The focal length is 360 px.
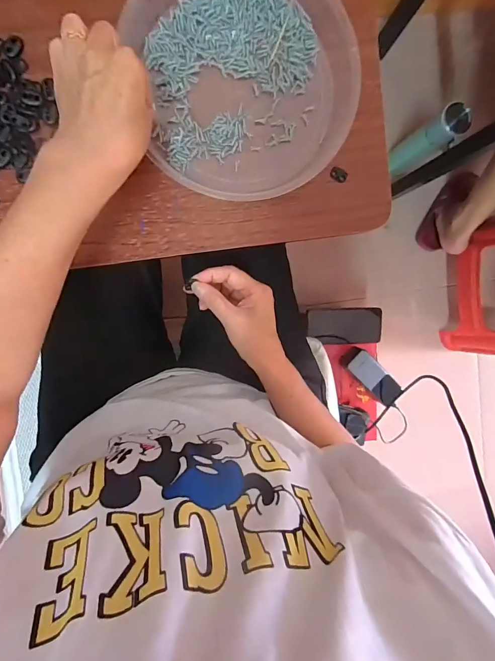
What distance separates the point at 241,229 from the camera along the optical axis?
415 millimetres

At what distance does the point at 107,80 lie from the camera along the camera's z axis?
26.7 cm

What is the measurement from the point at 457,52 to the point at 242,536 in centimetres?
123.0

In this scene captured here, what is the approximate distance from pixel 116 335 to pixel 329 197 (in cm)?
30.9

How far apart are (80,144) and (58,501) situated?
0.257m

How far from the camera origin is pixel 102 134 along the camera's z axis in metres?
0.263

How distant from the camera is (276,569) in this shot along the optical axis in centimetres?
20.7

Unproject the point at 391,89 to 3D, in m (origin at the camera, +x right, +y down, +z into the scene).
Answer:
(0.365, -0.612, 0.912)

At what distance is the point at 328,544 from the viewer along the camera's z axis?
237mm

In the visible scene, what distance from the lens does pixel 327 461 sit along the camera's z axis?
0.369 meters

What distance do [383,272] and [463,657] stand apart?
88.8 cm

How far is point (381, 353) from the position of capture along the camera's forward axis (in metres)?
1.048

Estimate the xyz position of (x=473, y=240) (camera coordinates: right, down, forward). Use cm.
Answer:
(52.2, -20.8, 83.0)

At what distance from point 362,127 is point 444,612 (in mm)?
433

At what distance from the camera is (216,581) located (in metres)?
0.201

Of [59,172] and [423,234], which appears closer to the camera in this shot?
[59,172]

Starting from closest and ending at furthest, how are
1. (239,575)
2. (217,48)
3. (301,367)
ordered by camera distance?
(239,575), (217,48), (301,367)

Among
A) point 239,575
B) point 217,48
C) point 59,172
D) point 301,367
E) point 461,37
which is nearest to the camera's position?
point 239,575

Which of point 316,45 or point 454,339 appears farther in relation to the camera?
point 454,339

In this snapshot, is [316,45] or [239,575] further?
[316,45]

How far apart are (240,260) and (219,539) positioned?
14.77 inches

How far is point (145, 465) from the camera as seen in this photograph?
27.9 centimetres

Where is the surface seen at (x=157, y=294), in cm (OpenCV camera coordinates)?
(-13.0, -5.1, 51.5)
